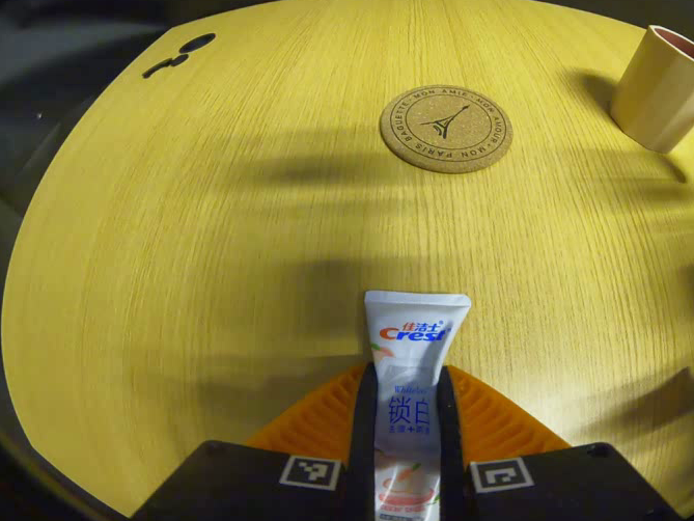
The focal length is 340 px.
the coaster located at (447,129) vs the toothpaste tube located at (406,412) nearer camera: toothpaste tube
measured depth of the spot at pixel (384,382) (m): 0.129
nearest pick (the spot at pixel (489,138), the spot at pixel (469,335)): spot at pixel (469,335)
the toothpaste tube located at (406,412) distance from the coaster located at (447,129) (m): 0.195
direct distance the spot at pixel (653,79)–the spot at pixel (384,382) (m): 0.297
d(the spot at pixel (682,265), the spot at pixel (175,137)) (m): 0.405
greater camera distance (the spot at pixel (420,176), the spot at pixel (175,137)): spot at pixel (175,137)
viewer distance to the spot at pixel (653,79) (m): 0.132
